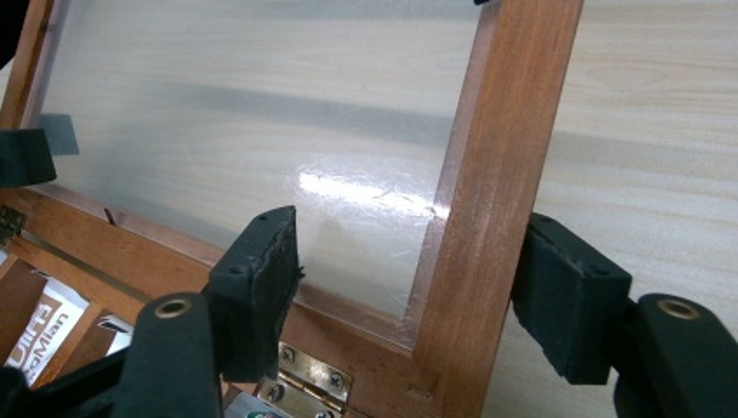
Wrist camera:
Query: Compute the depth difference, the spot at pixel 355,77 minus the spot at pixel 538,277. (Unit: inches)
Result: Around 4.7 in, I think.
Query: Compute the depth difference, the spot at pixel 726,133 minus the spot at pixel 489,162. (Unit: inches)
Result: Around 2.5 in, I think.
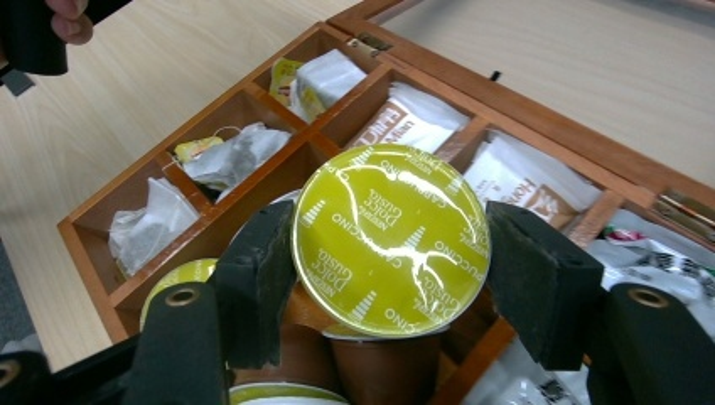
Query: Compute the depth difference, the spot at pixel 341,385 minus the spot at pixel 343,218. (Unit: inches)
Result: Around 2.3 in, I think.
